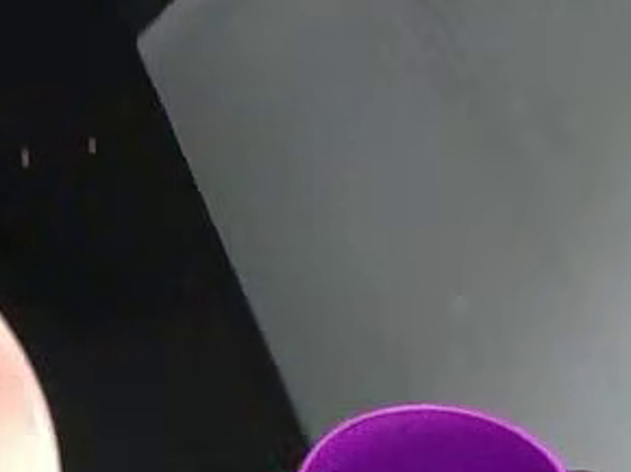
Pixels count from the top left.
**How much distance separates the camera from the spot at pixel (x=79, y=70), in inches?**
Looks like 20.9 inches.

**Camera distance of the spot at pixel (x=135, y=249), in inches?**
Depth: 18.8 inches.

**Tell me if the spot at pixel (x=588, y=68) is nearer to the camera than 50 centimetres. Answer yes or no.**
no

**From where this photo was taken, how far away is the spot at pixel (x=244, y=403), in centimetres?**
Approximately 48.1 centimetres.

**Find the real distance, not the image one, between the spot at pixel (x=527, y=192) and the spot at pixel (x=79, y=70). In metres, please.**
Somewhere around 0.414 metres.

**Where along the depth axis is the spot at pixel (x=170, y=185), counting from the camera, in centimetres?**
54.1 centimetres from the camera.

